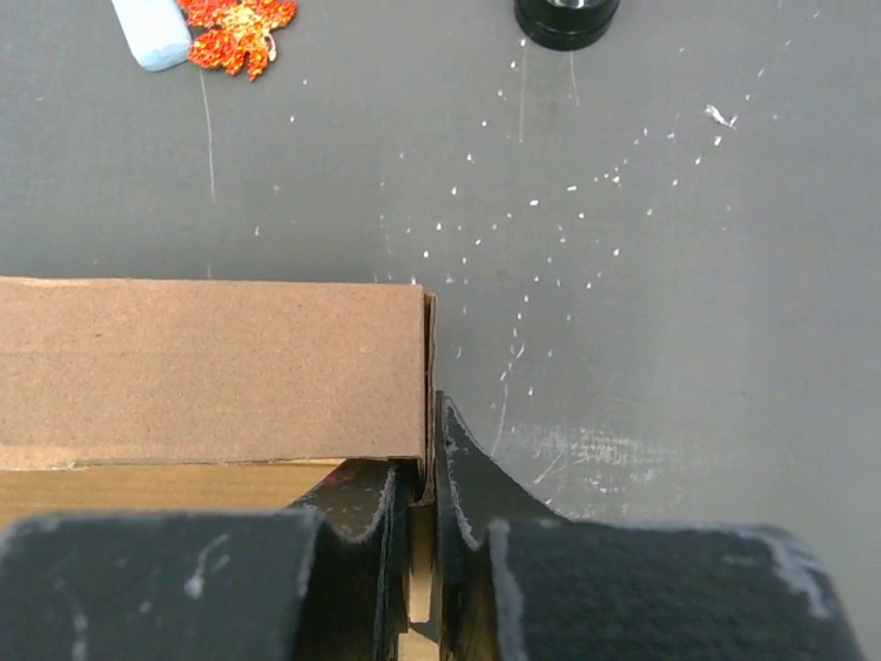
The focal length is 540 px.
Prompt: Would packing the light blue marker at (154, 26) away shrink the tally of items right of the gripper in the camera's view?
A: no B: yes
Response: A

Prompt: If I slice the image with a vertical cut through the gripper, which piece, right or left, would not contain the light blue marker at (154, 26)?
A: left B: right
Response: B

